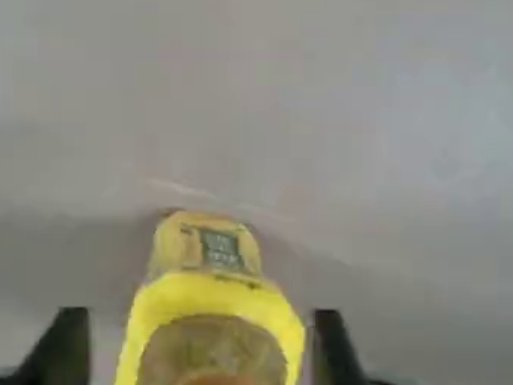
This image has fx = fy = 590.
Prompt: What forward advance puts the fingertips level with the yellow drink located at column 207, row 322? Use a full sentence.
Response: The fingertips would come level with the yellow drink located at column 207, row 322 after a forward move of 0.014m.

